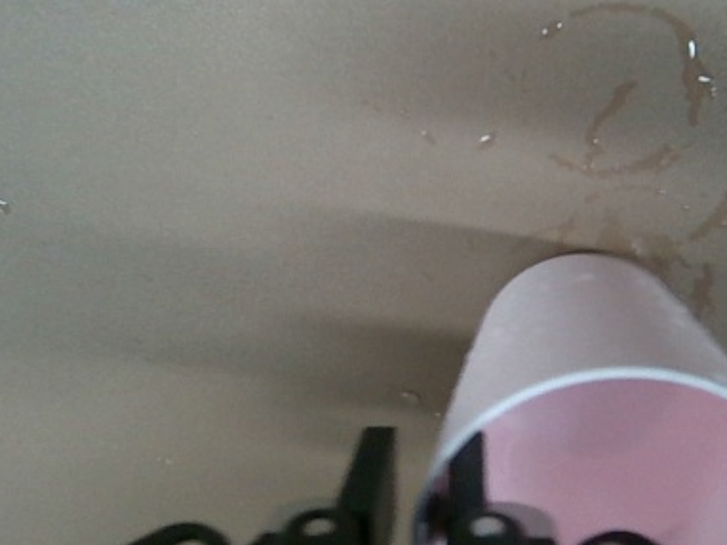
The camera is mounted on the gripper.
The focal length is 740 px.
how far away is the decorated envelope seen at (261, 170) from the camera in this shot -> I can't see the decorated envelope here.
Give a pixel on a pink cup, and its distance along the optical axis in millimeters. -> (630, 462), 197 millimetres
